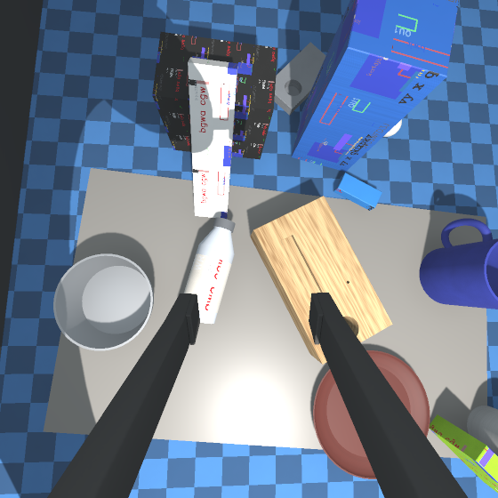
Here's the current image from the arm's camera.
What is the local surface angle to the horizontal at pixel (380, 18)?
roughly 0°

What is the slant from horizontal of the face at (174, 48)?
roughly 0°

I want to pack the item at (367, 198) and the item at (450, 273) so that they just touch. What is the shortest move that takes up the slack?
roughly 10 cm

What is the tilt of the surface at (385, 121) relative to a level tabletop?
roughly 90°

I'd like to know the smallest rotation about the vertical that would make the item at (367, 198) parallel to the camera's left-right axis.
roughly 27°

